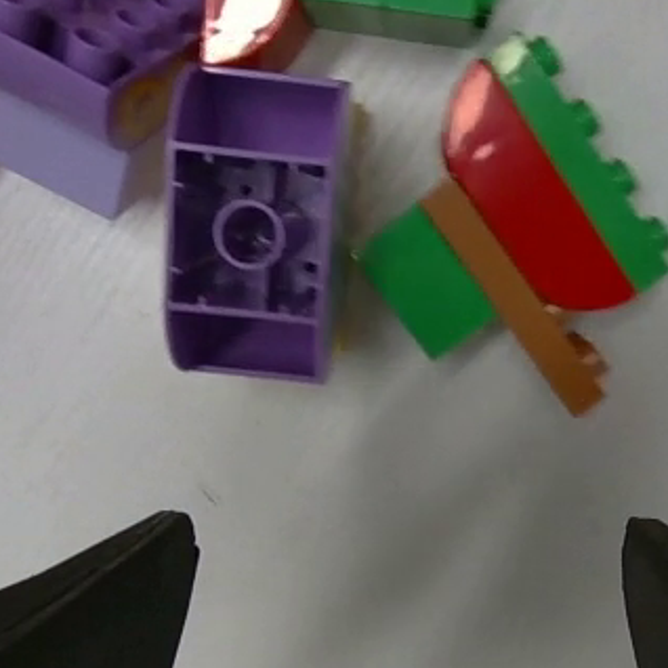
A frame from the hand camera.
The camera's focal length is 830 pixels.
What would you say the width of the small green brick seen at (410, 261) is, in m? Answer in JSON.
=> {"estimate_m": 0.019}
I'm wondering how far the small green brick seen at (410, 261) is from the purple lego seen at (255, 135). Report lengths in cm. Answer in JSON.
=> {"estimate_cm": 4.3}
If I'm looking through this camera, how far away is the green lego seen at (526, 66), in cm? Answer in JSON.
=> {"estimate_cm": 17.9}
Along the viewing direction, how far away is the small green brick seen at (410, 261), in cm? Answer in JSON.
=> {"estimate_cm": 19.0}
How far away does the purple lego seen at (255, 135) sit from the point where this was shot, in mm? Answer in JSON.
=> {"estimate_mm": 170}
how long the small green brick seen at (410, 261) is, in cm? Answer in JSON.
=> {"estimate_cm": 3.1}
